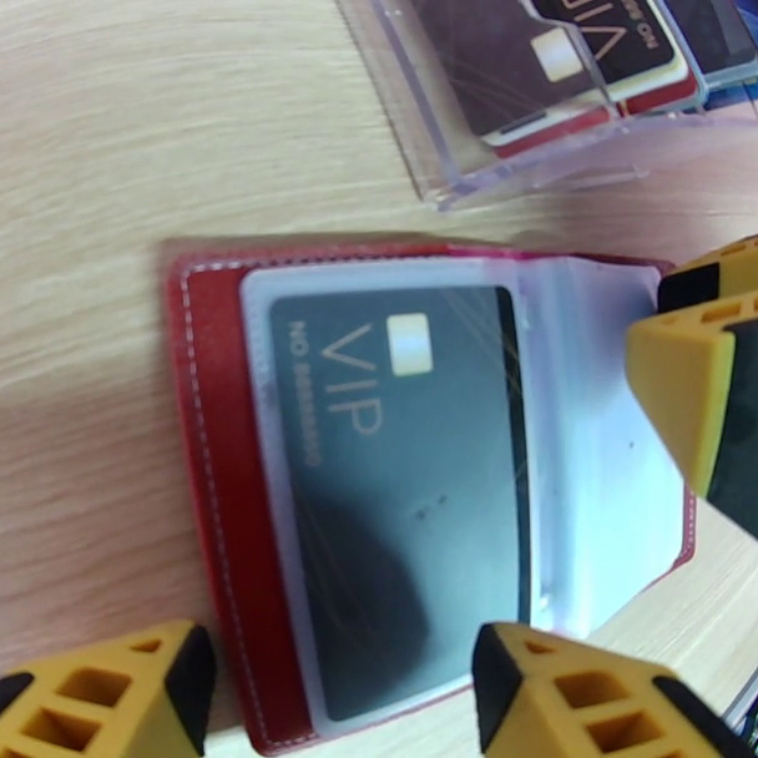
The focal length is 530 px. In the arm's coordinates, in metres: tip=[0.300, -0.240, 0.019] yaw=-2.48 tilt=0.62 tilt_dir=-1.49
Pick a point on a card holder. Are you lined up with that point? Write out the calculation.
Card holder: at (225, 456)
Where the gripper would land if lowered straight down: (342, 638)
Gap right in the picture ≈ -0.021 m
Gap up in the picture ≈ 0.037 m
Picture right, in the arm's axes = (cos(yaw), sin(yaw)) = (cos(-2.48), sin(-2.48)) = (-0.789, -0.614)
Picture up, in the arm's axes = (-sin(yaw), cos(yaw)) = (0.614, -0.789)
Move = gap right × picture right + gap up × picture up = -0.021 × (-0.789, -0.614) + 0.037 × (0.614, -0.789) = (0.039, -0.016) m
New position = tip + move = (0.300, -0.240) + (0.039, -0.016) = (0.339, -0.256) m
Length of the move = √(0.039² + (-0.016)²) = 0.042 m
Lined up (within 0.02 m)? 0.042 ≥ 0.02, so no
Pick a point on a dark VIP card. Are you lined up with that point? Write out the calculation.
Dark VIP card: at (400, 404)
Where the gripper would land if lowered straight down: (342, 638)
Gap right in the picture ≈ 0.011 m
Gap up in the picture ≈ 0.046 m
Picture right, in the arm's axes = (cos(yaw), sin(yaw)) = (cos(-2.48), sin(-2.48)) = (-0.789, -0.614)
Picture up, in the arm's axes = (-sin(yaw), cos(yaw)) = (0.614, -0.789)
Move = gap right × picture right + gap up × picture up = 0.011 × (-0.789, -0.614) + 0.046 × (0.614, -0.789) = (0.020, -0.043) m
New position = tip + move = (0.300, -0.240) + (0.020, -0.043) = (0.320, -0.283) m
Length of the move = √(0.020² + (-0.043)²) = 0.047 m
Lined up (within 0.02 m)? 0.047 ≥ 0.02, so no
